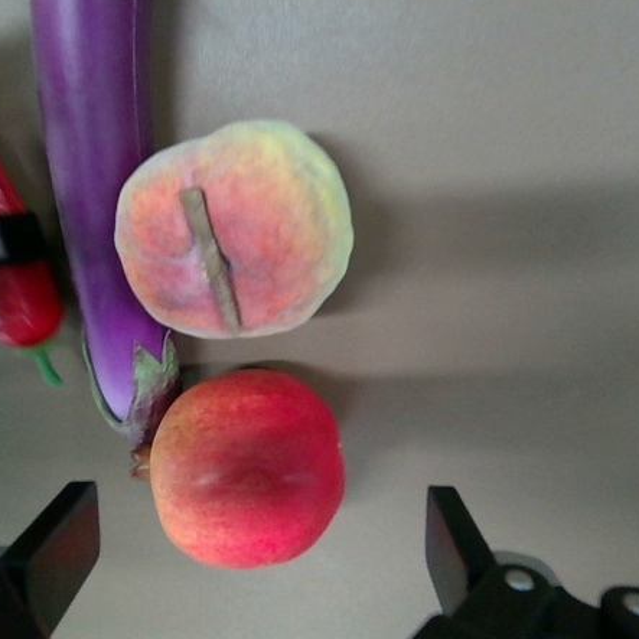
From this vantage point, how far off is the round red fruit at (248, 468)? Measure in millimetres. Approx. 196 mm.
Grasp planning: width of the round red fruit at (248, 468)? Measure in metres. Approx. 0.073 m.
